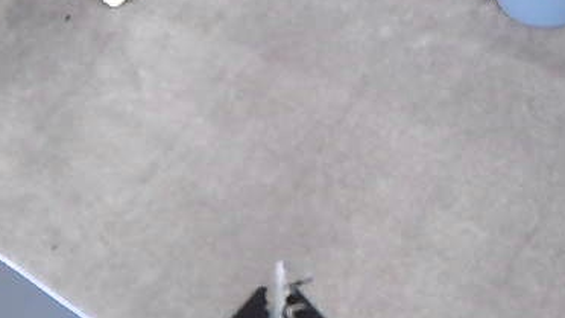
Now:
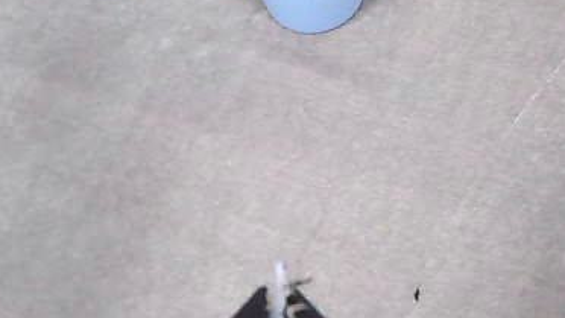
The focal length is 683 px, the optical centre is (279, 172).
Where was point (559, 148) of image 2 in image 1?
out of view
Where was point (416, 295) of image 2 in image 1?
out of view
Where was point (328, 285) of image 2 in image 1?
[540, 295]
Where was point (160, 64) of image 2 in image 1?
[378, 52]
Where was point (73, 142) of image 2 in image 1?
[288, 122]
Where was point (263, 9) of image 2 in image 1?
[492, 1]
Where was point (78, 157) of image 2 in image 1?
[291, 136]
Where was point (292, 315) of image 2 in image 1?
on the gripper
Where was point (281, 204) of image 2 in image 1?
[494, 204]
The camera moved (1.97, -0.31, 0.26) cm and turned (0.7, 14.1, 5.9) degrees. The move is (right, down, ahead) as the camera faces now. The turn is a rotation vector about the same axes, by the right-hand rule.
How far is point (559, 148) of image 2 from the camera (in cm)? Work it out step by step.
In image 1: out of view, so can't triangulate
Depth ~ 32.6 cm
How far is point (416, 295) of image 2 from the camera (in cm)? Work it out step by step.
In image 1: out of view, so can't triangulate
Depth ~ 31.0 cm
